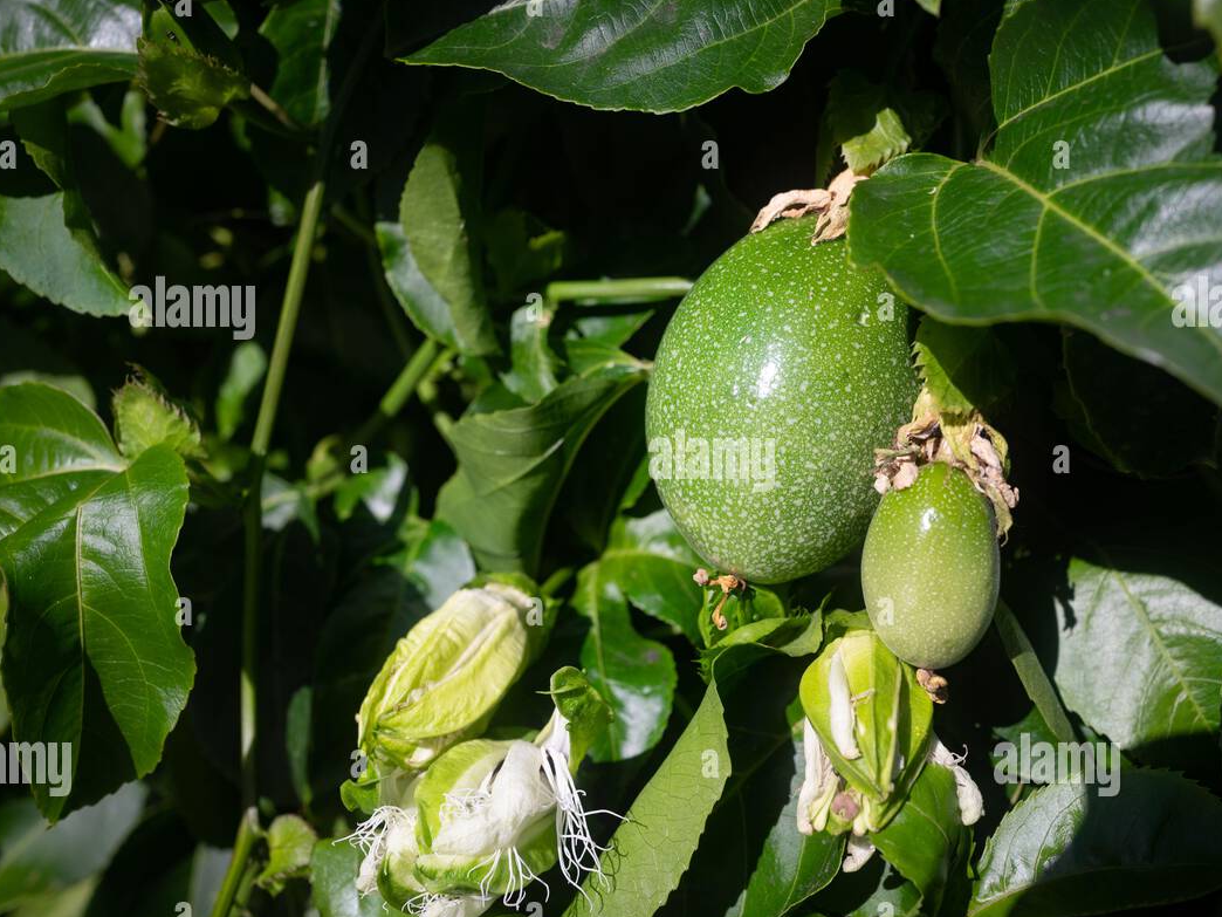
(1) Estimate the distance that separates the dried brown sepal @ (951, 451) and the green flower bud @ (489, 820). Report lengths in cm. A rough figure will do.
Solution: 10 cm
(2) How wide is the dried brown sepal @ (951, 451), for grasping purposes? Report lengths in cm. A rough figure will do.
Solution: Maybe 2 cm.
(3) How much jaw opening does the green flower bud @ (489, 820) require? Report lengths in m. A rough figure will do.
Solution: Roughly 0.03 m.
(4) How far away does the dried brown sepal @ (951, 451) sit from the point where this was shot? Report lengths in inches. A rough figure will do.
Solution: It's about 11 in away.
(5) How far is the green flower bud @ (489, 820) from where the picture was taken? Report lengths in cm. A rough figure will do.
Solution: 28 cm, roughly.
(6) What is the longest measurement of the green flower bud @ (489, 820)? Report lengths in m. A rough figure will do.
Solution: It comes to about 0.05 m.
